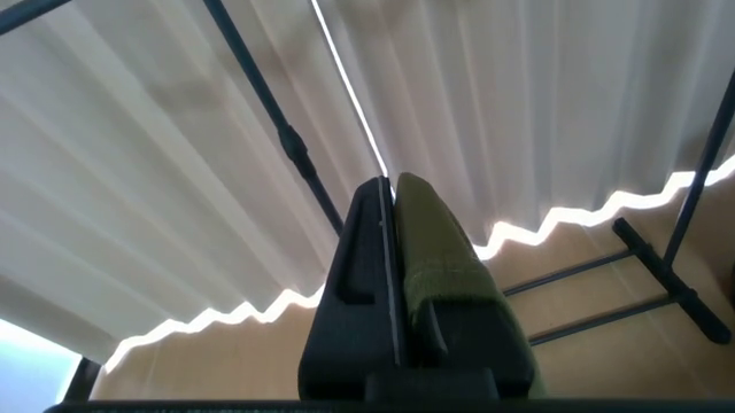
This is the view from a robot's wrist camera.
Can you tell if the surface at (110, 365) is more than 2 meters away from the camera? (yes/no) no
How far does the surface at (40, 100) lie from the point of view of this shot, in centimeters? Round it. Maybe 77 centimeters.
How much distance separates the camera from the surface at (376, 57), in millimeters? About 785 millimeters.
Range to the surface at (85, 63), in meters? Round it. It's about 0.74 meters away.
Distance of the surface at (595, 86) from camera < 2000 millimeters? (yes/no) yes
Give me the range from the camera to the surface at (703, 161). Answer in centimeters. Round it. 74 centimeters, roughly.
